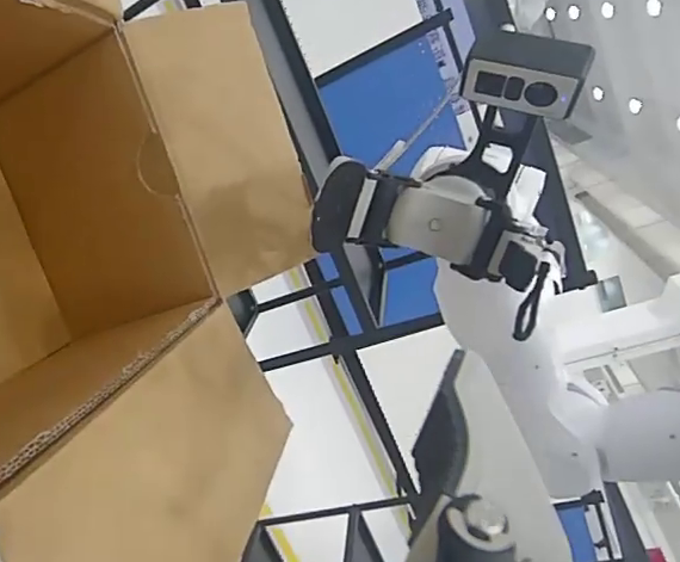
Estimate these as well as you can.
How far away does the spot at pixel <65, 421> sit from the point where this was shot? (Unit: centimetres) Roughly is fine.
23 cm

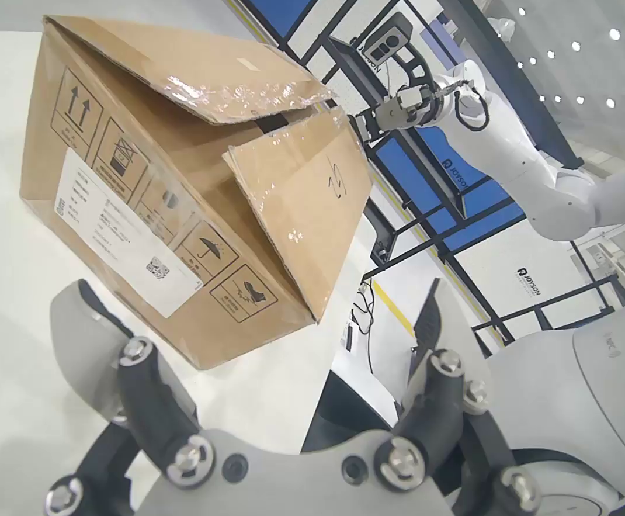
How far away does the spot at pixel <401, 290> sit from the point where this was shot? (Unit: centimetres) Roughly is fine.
216 cm

